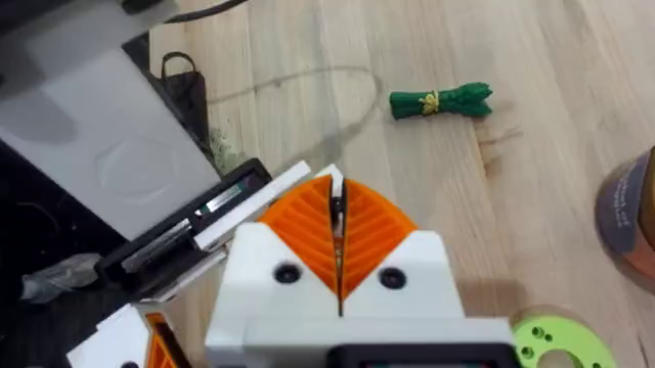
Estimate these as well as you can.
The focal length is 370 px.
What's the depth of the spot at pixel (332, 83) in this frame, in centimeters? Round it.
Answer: around 42 cm
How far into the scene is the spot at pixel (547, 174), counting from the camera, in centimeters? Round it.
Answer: around 36 cm
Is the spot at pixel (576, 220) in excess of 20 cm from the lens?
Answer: yes
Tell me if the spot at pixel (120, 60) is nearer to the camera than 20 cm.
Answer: yes
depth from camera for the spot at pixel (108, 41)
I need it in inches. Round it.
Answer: around 6 in
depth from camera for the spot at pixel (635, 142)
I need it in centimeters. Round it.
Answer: around 36 cm
